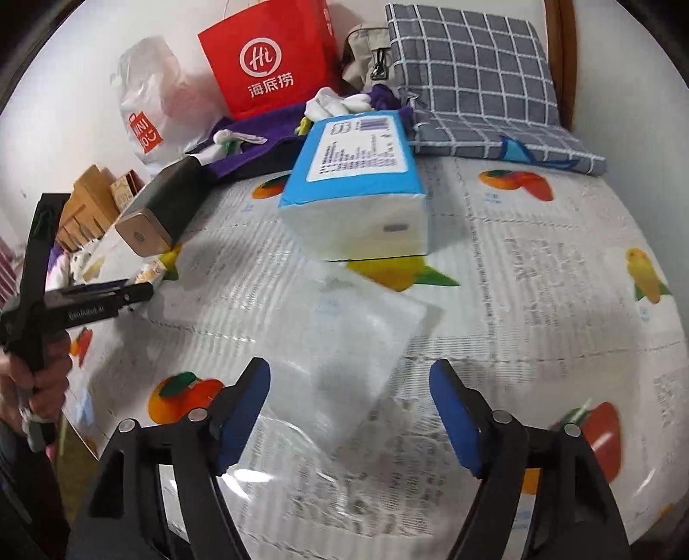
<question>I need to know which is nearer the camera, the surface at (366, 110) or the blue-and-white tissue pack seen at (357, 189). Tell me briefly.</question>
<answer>That's the blue-and-white tissue pack seen at (357, 189).</answer>
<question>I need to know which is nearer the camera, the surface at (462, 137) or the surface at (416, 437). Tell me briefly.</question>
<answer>That's the surface at (416, 437).</answer>
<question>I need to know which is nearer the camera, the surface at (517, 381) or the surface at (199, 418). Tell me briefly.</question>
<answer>That's the surface at (199, 418).</answer>
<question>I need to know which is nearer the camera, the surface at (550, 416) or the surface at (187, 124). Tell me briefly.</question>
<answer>That's the surface at (550, 416).</answer>
